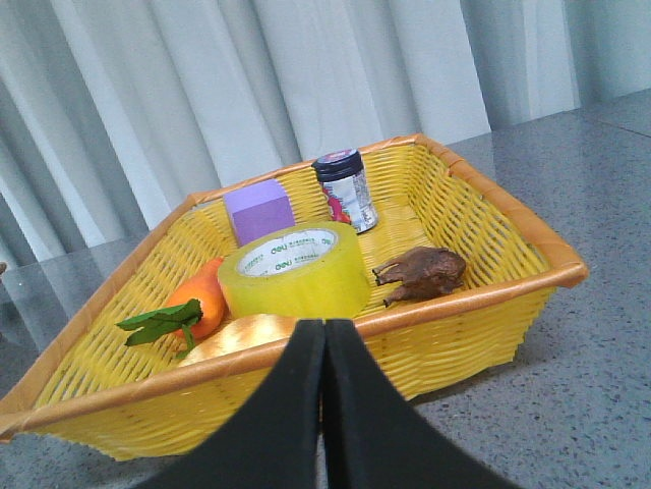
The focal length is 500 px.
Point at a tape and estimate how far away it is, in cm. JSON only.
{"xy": [296, 269], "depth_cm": 34.4}
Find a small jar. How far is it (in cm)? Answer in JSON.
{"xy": [345, 187], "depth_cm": 47.7}
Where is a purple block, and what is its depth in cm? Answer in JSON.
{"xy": [259, 211], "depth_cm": 48.2}
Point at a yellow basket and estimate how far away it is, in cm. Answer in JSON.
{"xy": [478, 295], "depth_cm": 21.5}
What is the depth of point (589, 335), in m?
0.285
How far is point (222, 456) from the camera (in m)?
0.061
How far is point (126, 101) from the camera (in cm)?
69.9
